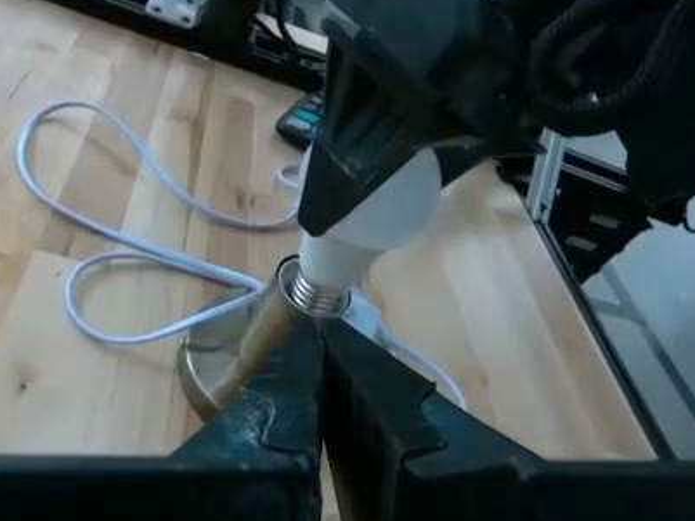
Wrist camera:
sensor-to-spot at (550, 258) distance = 598mm
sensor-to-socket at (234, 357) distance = 310mm
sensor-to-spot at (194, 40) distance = 567mm
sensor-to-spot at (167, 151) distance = 435mm
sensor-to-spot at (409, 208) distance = 217mm
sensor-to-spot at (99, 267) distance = 325mm
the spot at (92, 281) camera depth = 315mm
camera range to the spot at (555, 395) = 444mm
